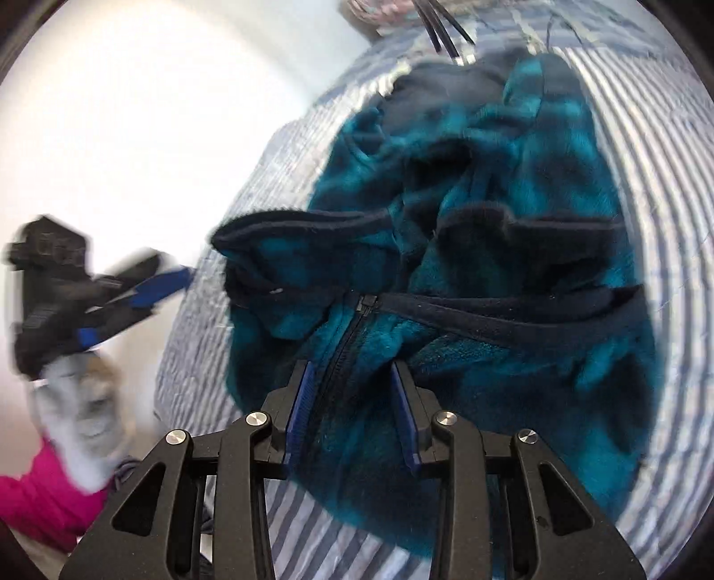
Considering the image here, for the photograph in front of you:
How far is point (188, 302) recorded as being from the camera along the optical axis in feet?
1.602

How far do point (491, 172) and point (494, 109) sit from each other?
77mm

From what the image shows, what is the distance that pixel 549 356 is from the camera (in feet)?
0.309

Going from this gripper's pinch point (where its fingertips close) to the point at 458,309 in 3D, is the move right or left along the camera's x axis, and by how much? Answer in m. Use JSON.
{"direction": "right", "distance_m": 0.047}

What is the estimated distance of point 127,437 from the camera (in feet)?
1.366

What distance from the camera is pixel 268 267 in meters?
0.142

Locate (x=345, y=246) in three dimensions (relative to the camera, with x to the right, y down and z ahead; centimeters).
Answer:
(-0.1, -2.6, 13.6)

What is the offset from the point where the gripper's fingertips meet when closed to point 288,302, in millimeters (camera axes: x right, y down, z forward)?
(-32, -35, 14)

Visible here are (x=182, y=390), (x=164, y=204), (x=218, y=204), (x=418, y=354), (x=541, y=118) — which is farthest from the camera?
(x=218, y=204)

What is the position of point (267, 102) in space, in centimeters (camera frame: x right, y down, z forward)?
(-21.0, -51.7, 56.8)

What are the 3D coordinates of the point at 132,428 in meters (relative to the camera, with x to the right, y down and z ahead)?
(-0.480, 0.290, 0.428)

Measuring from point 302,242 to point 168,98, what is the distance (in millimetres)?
610

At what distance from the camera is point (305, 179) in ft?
1.257

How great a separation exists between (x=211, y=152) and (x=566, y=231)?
650mm

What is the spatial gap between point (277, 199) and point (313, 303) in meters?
0.331

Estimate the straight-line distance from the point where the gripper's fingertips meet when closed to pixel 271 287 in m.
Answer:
0.062

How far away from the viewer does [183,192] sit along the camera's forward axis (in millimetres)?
479

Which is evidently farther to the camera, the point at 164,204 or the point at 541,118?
the point at 164,204

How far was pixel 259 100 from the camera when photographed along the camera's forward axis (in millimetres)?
551

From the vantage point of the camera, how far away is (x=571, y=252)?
0.301 ft

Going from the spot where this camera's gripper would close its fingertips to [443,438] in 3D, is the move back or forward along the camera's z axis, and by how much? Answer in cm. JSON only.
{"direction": "back", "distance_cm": 6.1}

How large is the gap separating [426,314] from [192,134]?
24.71 inches

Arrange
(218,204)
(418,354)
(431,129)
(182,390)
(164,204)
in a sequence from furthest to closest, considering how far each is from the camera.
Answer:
1. (218,204)
2. (164,204)
3. (182,390)
4. (431,129)
5. (418,354)

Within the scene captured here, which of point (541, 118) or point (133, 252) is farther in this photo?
point (133, 252)

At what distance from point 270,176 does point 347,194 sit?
32.4 cm

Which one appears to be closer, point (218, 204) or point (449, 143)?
point (449, 143)

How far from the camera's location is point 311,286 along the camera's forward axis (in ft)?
0.469
